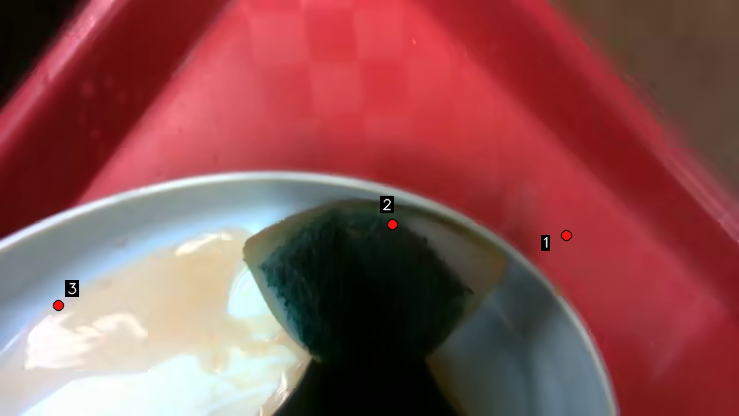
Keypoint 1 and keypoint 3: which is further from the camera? Keypoint 1
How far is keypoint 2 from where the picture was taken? 8.0 cm
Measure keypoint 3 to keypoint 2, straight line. 8.4 cm
